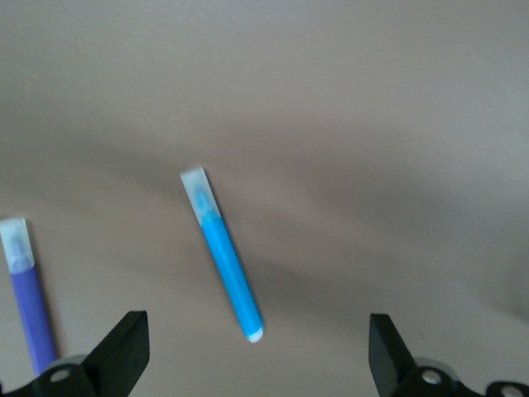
How much lateral travel brings the tool tip in line with the blue marker @ (195, 180)?
[A] 4.8 centimetres right [B] 4.8 centimetres left

B

What's the z-distance of the blue marker @ (195, 180) from the camera?
[A] 88.9 centimetres [B] 24.5 centimetres [C] 46.7 centimetres

B

